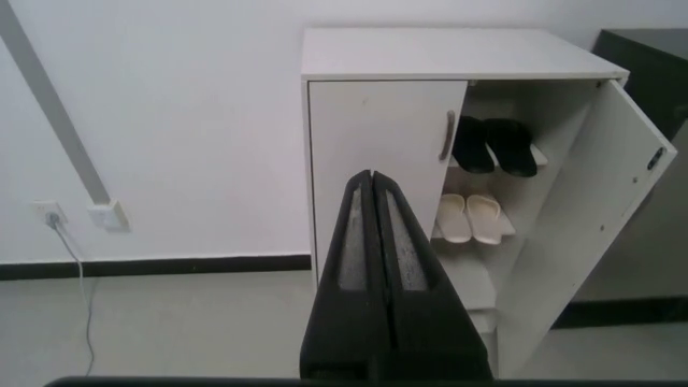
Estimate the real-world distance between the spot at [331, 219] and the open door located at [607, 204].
49.3 cm.
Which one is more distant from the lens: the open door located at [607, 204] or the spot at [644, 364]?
The spot at [644, 364].
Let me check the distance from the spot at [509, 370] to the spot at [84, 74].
128.8 cm.
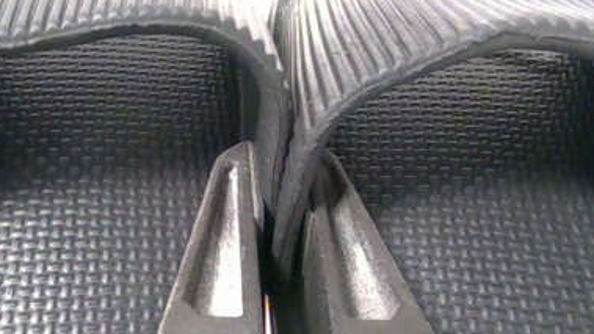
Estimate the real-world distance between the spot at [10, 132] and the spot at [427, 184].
12.2 cm.
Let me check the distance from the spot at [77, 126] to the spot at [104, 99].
1.2 cm.
